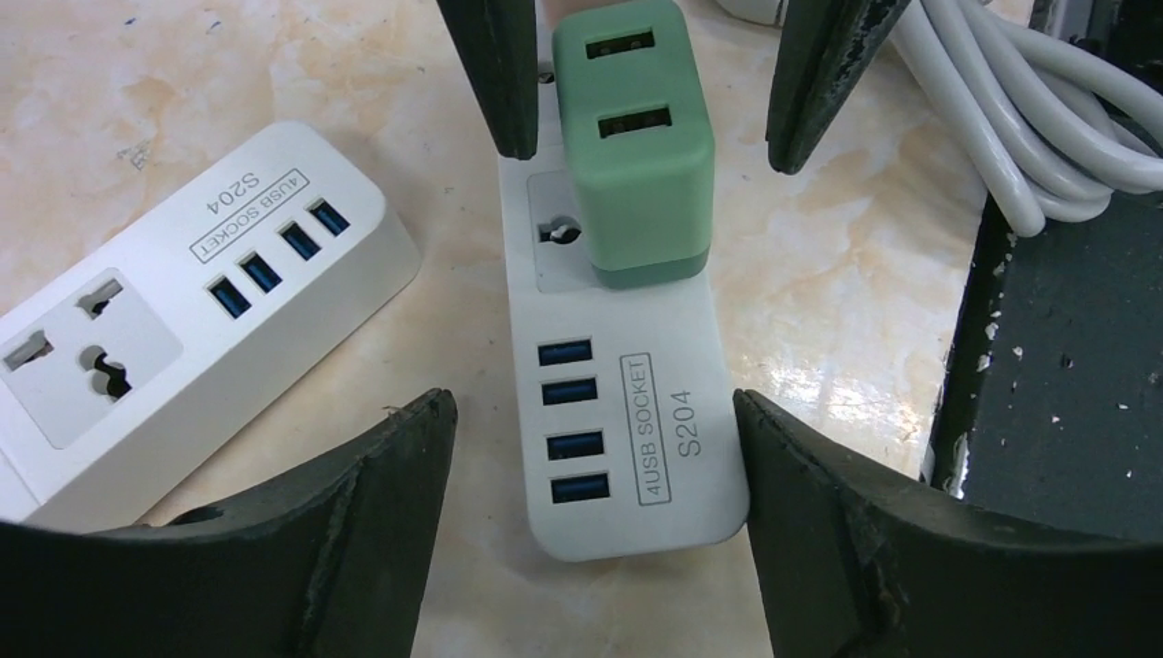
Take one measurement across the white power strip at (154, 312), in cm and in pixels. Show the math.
Actual size ≈ 5.7 cm
Endpoints: (99, 249), (249, 421)
Size in the image = √((249 - 99)² + (421 - 249)²) = 228 px
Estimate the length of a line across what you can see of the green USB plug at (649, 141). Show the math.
Actual size ≈ 2.5 cm
Endpoints: (566, 159), (711, 128)
Size in the image = √((711 - 566)² + (159 - 128)²) = 148 px
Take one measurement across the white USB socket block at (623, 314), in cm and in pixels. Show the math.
Actual size ≈ 4.7 cm
Endpoints: (512, 328), (712, 303)
Size in the image = √((712 - 512)² + (328 - 303)²) = 202 px
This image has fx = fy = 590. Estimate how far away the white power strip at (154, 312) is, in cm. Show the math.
Distance from the camera = focal length × actual size / size in the image = 590 × 5.7 / 228 = 14.8 cm
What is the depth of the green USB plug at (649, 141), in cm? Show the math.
Distance from the camera = focal length × actual size / size in the image = 590 × 2.5 / 148 = 10.0 cm
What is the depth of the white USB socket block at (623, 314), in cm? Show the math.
Distance from the camera = focal length × actual size / size in the image = 590 × 4.7 / 202 = 13.7 cm
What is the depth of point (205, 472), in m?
0.165
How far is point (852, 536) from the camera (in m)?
0.081
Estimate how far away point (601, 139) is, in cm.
10.5
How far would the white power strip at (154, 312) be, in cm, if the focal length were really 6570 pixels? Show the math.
Distance from the camera = focal length × actual size / size in the image = 6570 × 5.7 / 228 = 164.2 cm
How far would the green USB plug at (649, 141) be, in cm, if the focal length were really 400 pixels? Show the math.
Distance from the camera = focal length × actual size / size in the image = 400 × 2.5 / 148 = 6.8 cm
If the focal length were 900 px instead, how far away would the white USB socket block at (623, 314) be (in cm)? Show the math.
Distance from the camera = focal length × actual size / size in the image = 900 × 4.7 / 202 = 20.9 cm
